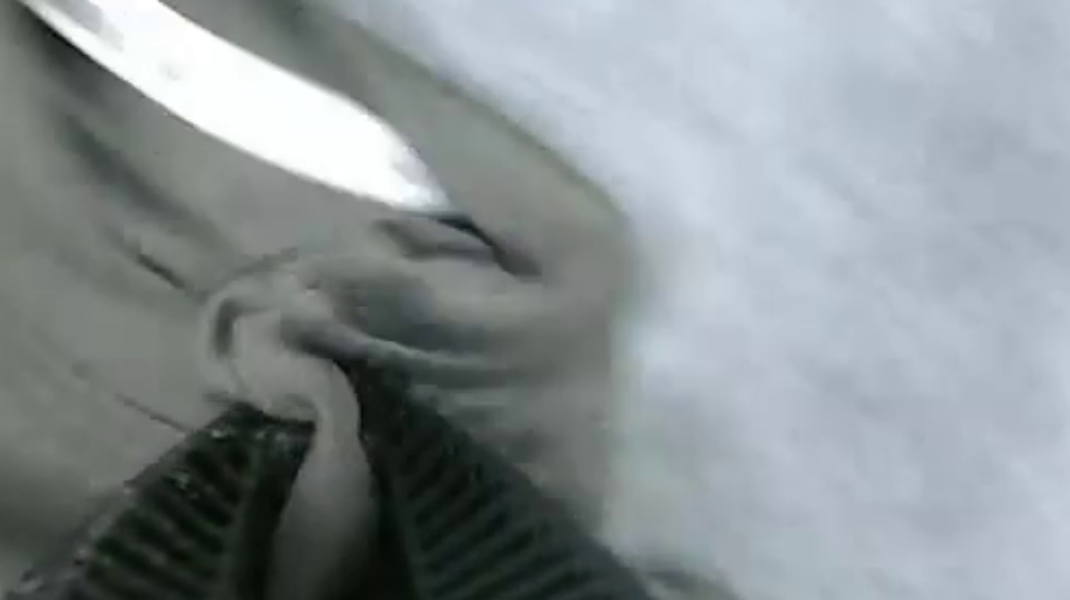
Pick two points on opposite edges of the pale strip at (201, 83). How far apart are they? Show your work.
True size ~ 1.1 cm
Edge pixels: (180, 117), (230, 41)
Apparent size = sqrt((230 - 180)**2 + (117 - 41)**2) = 91 px
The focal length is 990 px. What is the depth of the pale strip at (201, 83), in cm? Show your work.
Distance = focal length * true size / apparent size = 990 * 1.1 / 91 = 12.0 cm
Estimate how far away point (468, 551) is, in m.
0.10
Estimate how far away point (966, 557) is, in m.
0.15
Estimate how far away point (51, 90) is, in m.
0.12
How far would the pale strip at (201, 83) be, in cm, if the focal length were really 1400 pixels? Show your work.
Distance = focal length * true size / apparent size = 1400 * 1.1 / 91 = 16.9 cm
